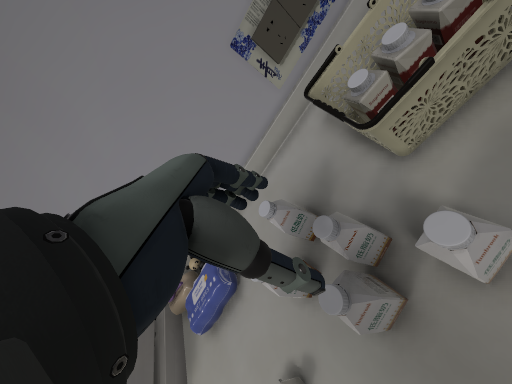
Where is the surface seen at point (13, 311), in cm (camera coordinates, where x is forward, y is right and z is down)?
(3.0, -3.6, 1.8)

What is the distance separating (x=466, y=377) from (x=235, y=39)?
2.120 ft

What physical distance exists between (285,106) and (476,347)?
21.69 inches

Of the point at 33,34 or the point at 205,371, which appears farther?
the point at 205,371

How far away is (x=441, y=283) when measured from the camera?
10.41 inches

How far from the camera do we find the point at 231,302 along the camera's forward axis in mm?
570

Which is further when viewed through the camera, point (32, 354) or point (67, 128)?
point (67, 128)

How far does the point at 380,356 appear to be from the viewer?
0.288 m

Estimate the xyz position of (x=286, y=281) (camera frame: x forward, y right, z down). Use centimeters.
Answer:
(10.3, 1.5, 4.5)

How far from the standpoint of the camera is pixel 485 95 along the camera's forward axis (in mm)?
291

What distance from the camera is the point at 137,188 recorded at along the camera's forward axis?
0.072 m

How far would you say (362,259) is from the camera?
0.292 meters

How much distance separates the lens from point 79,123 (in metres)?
0.434

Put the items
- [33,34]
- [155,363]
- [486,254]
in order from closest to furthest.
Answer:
[486,254] → [33,34] → [155,363]

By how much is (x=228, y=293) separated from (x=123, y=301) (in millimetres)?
559

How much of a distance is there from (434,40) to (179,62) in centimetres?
45.0

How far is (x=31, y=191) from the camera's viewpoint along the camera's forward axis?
1.537ft

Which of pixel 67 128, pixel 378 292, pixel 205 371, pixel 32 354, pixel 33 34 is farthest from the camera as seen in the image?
pixel 205 371

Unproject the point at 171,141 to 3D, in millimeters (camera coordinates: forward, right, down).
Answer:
(519, -213, -128)

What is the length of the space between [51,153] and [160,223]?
0.568 meters

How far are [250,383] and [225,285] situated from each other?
0.666 feet

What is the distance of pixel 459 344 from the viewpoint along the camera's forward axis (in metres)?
0.237

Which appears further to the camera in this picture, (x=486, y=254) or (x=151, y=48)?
(x=151, y=48)
